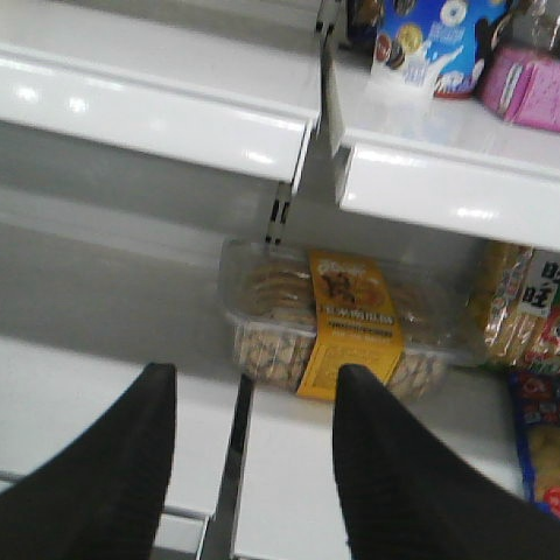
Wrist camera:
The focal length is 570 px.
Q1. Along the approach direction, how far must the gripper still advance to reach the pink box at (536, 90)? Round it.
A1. 22 cm.

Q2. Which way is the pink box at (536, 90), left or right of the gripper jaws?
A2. Right.

